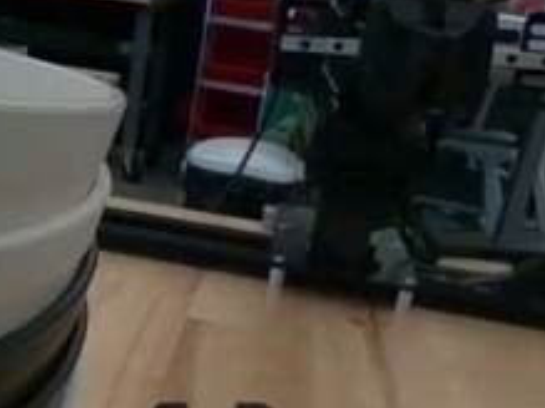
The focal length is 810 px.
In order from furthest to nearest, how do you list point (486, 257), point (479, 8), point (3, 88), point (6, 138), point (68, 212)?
point (486, 257), point (479, 8), point (3, 88), point (68, 212), point (6, 138)

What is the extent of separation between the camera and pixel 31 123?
0.11 metres

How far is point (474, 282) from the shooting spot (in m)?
0.74

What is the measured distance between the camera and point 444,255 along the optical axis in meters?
0.89

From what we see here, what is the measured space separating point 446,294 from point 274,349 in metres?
0.22

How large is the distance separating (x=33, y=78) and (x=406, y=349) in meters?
0.48

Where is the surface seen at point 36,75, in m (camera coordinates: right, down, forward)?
(-0.055, -0.029, 0.185)

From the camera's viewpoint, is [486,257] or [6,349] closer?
[6,349]

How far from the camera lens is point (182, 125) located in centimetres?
382.8

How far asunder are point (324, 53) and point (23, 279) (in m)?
0.43

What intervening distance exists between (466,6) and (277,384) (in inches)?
10.02

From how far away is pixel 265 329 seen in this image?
1.985 ft

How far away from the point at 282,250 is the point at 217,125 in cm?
308.9

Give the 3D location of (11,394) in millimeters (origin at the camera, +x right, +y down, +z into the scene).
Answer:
(-45, 32, 131)

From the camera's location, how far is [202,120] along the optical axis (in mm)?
3781

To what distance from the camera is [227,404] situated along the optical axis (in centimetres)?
47.5

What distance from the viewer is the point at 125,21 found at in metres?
3.67

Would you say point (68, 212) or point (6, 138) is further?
point (68, 212)

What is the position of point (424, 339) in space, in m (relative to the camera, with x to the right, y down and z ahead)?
(0.117, 0.108, 0.647)

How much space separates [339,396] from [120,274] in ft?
0.75

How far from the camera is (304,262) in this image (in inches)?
28.05

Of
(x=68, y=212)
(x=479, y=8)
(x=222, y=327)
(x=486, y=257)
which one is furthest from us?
(x=486, y=257)

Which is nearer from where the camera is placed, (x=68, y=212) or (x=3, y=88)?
(x=68, y=212)
